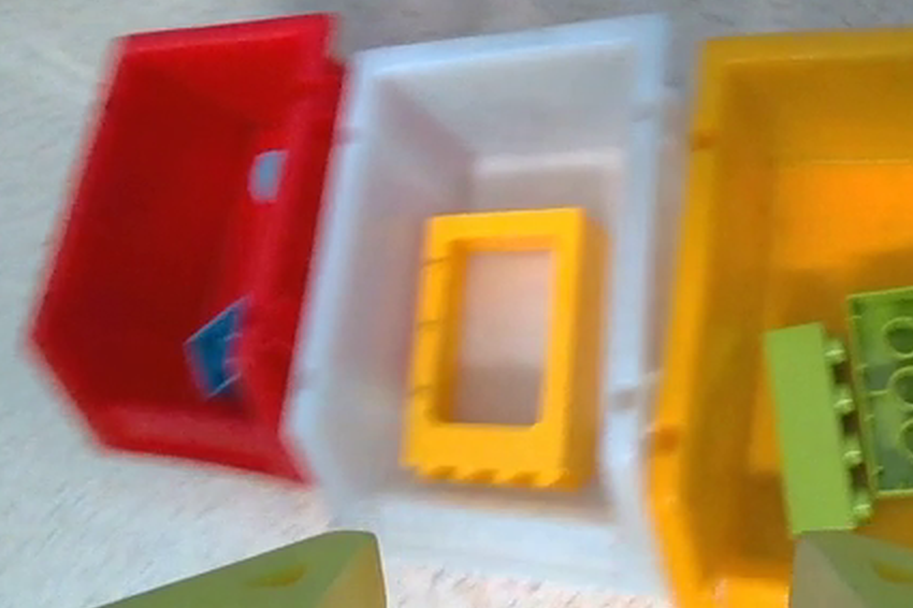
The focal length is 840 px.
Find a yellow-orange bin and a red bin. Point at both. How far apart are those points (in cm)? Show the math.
Yellow-orange bin: pixel (729, 276), depth ≈ 26.0 cm
Red bin: pixel (183, 209), depth ≈ 39.5 cm
Gap in the image plane ≈ 23.3 cm
Depth gap = 39.5 - 26.0 = 13.5 cm
Straight-line distance = sqrt(gap in the image plane^2 + depth gap^2) = sqrt(23.3^2 + 13.5^2) = 26.9 cm
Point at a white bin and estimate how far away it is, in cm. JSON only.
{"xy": [505, 134], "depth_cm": 34.5}
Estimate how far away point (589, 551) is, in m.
0.265
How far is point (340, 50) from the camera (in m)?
0.429
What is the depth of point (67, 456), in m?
0.417
